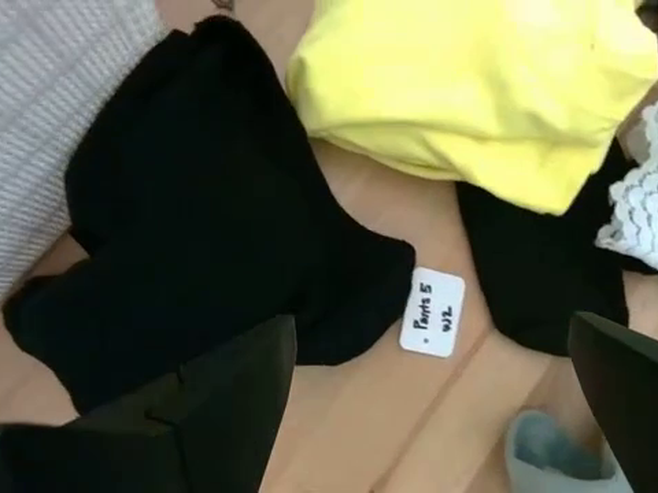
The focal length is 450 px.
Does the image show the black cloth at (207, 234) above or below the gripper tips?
The black cloth at (207, 234) appears above the gripper tips in the image.
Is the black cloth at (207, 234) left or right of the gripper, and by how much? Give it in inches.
It's 3.9 inches to the left.
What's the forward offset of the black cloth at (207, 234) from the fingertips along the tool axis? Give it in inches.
Estimated 4.4 inches.
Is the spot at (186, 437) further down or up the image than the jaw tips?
The spot at (186, 437) is further down in the image.
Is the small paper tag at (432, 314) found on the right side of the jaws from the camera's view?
yes
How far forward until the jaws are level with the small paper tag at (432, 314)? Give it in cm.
Roughly 14.9 centimetres ahead of the tips.
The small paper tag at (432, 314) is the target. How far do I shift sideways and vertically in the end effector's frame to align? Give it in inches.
The gripper should go 0.6 inches to the right and 3.0 inches down.
